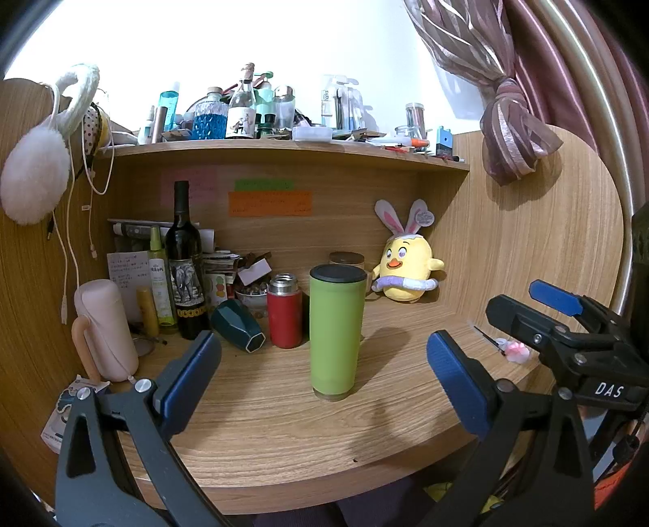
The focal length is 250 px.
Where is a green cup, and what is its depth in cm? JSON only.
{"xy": [336, 293], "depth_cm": 26.1}
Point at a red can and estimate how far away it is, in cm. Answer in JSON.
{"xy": [284, 293], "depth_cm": 40.2}
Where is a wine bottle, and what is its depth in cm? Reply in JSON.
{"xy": [183, 251], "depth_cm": 38.1}
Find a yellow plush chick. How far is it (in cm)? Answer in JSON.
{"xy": [406, 264], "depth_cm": 59.5}
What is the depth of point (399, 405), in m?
0.293
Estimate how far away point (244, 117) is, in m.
0.358
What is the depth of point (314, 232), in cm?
65.0
